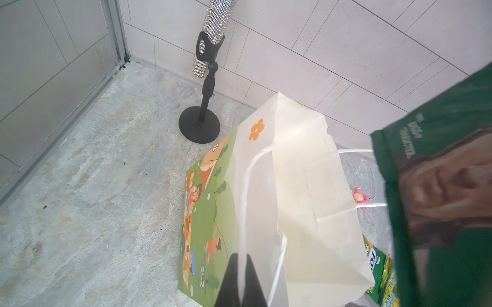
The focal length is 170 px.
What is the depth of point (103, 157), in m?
0.363
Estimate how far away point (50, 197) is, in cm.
30.5
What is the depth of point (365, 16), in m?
0.391
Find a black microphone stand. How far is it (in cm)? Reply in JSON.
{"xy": [198, 120], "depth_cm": 47.1}
